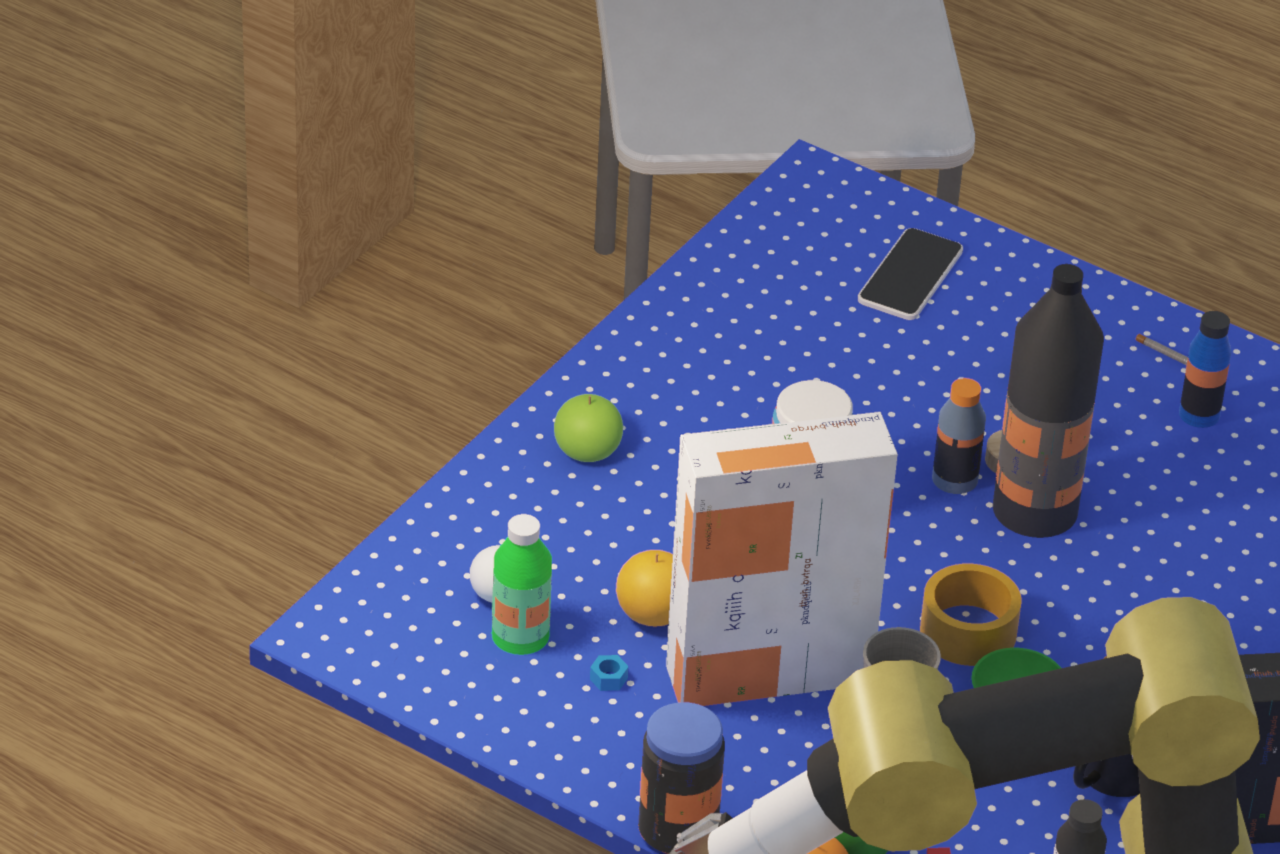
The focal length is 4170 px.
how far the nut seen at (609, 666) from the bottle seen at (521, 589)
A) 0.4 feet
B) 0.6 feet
A) 0.4 feet
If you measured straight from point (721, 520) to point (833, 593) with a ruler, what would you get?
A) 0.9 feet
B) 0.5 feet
B) 0.5 feet
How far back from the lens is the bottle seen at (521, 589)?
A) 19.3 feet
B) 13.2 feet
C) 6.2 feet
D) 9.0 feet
B) 13.2 feet
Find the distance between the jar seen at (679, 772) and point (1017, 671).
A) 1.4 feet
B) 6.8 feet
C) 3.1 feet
A) 1.4 feet
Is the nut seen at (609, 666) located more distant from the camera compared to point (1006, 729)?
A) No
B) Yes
B) Yes
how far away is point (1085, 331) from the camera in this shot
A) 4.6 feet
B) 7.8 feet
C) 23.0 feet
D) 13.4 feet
D) 13.4 feet
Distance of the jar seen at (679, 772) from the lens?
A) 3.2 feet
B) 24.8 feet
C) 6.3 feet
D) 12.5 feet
D) 12.5 feet
